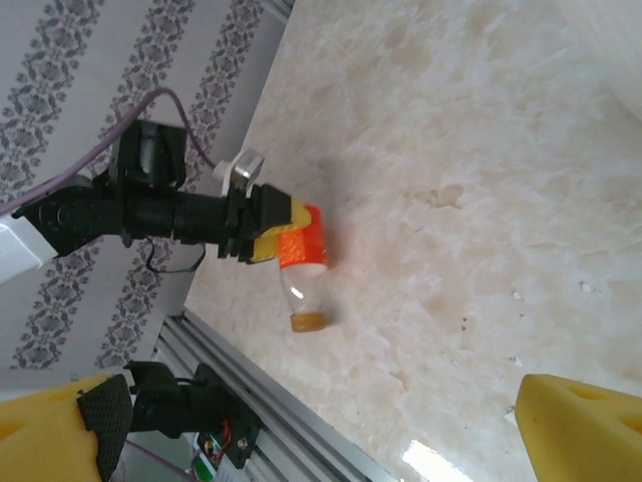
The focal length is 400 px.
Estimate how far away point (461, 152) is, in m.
0.416
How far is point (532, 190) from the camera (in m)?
0.349
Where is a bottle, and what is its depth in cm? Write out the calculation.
Position in the image: (302, 246)
Edge pixels: (300, 229), (310, 331)
Size in the image = √((310 - 300)² + (331 - 229)²) = 102 px
Actual size ≈ 11.9 cm
Distance from the camera = focal length · actual size / size in the image = 400 · 11.9 / 102 = 46.7 cm
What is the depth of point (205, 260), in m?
0.786
